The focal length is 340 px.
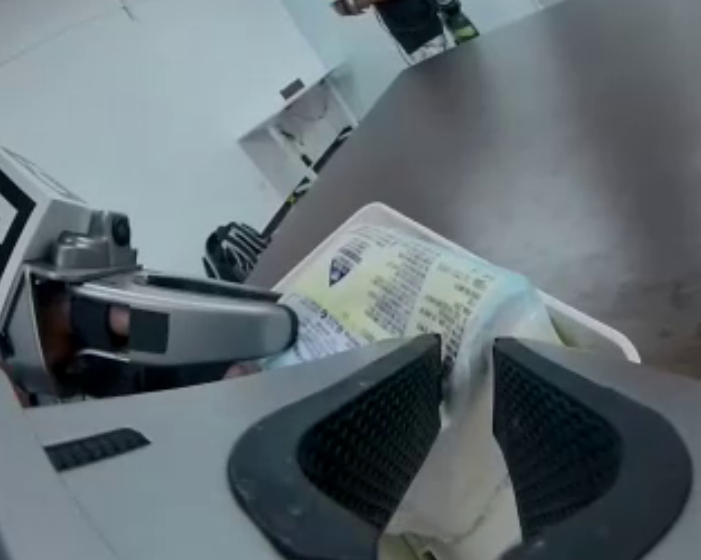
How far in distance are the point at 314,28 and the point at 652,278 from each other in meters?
3.58

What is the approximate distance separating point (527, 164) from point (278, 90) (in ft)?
10.37

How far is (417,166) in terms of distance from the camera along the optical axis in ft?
1.28

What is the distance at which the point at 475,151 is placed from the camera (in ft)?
1.09

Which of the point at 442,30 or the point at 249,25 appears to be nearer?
the point at 442,30

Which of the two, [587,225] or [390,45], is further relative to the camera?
[390,45]

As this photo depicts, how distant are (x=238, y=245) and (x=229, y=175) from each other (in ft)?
2.17

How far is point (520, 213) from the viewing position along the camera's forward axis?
0.24 meters

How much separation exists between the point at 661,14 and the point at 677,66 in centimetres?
19.7

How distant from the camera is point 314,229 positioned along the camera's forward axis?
1.484 ft

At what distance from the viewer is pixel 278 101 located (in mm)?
2874

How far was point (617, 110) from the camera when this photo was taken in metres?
0.22

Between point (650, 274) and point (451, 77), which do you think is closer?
point (650, 274)

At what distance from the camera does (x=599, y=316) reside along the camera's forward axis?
0.15m

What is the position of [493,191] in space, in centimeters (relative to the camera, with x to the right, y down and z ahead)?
(12.5, -7.5, 27.3)

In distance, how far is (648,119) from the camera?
0.18 m

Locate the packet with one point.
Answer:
[388,283]

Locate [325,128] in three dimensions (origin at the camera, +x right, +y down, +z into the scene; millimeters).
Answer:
(-309, -1474, 3244)
